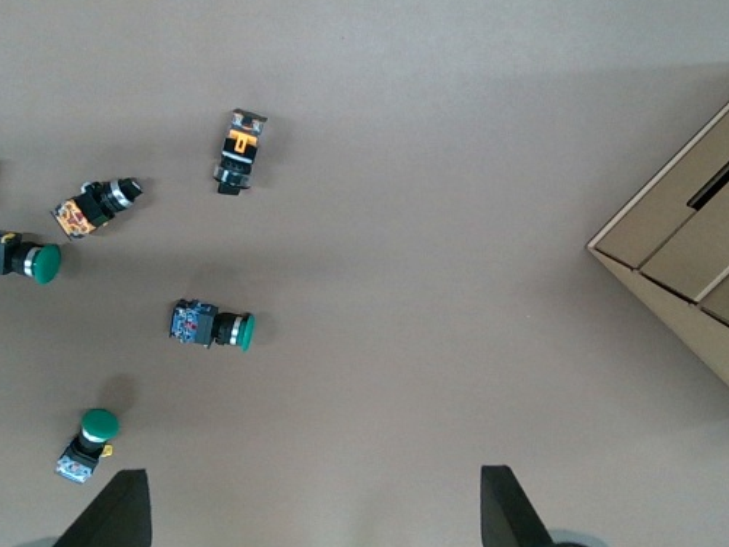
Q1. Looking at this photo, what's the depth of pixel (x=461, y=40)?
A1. Roughly 0.510 meters.

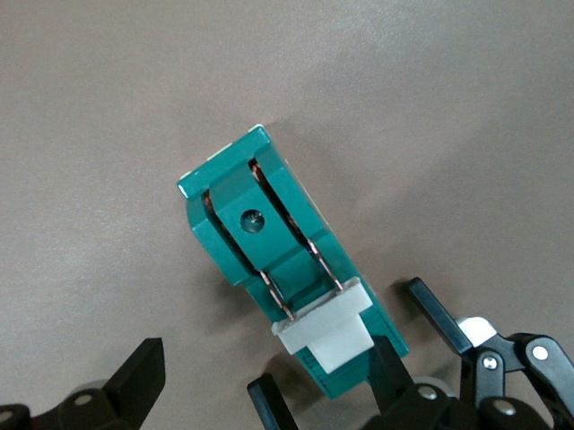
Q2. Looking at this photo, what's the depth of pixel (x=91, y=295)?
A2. Roughly 0.174 meters.

